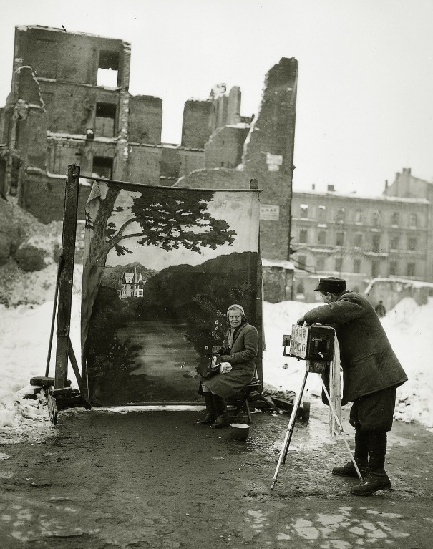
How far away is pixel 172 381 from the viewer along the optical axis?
717cm

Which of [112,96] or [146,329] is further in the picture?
[112,96]

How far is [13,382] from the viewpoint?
7335 mm

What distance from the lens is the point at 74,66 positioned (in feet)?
89.5

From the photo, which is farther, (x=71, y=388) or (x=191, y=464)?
(x=71, y=388)

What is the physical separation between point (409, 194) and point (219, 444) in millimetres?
50887

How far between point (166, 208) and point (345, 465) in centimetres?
408

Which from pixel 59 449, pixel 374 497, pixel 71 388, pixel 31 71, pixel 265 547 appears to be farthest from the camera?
pixel 31 71

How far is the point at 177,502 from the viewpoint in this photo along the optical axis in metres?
3.94

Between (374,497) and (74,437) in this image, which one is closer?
(374,497)

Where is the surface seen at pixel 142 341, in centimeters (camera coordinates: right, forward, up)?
(-100, 712, -91)

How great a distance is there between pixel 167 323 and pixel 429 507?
4092mm

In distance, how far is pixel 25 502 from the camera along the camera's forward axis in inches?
149

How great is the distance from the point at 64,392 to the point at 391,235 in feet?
160

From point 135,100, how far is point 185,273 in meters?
24.6

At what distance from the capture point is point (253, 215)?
7.52m

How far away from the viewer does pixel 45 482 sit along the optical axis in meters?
4.25

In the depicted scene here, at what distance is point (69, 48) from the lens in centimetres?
2705

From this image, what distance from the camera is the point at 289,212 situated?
891 inches

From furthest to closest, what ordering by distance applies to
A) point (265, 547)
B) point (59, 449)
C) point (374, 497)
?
point (59, 449)
point (374, 497)
point (265, 547)

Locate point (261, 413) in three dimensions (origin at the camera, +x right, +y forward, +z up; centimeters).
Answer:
(63, 738, -194)

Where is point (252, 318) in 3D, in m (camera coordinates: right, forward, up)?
(0.50, 7.43, -0.61)

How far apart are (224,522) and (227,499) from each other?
1.49 ft
